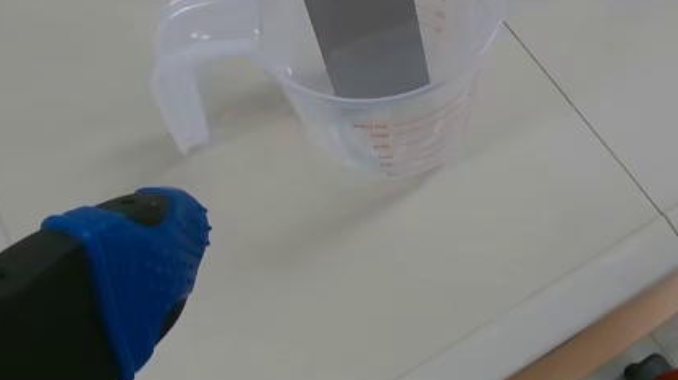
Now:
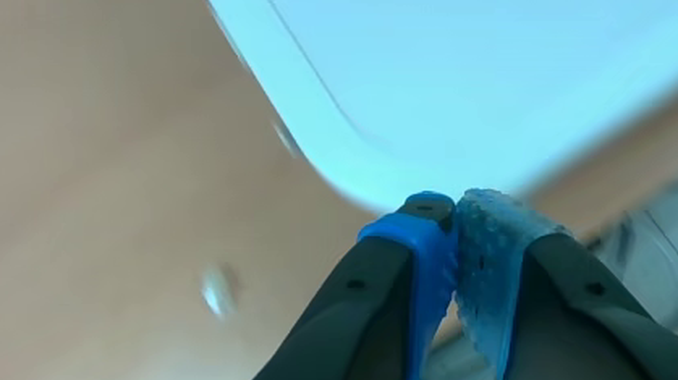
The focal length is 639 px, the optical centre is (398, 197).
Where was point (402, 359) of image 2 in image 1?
on the gripper
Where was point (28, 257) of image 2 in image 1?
out of view
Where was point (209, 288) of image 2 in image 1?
out of view
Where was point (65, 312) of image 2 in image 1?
out of view
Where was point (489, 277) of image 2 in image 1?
on the gripper
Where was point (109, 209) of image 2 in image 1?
out of view
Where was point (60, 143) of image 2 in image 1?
out of view
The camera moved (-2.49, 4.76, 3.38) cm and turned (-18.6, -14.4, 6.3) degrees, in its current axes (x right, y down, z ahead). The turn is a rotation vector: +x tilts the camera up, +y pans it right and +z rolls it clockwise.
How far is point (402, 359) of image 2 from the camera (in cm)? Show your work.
In image 1: it moves with the camera, so can't triangulate
Depth by eye ≈ 10.8 cm
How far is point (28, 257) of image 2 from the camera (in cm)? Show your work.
In image 1: out of view, so can't triangulate
Depth by eye ≈ 52.3 cm
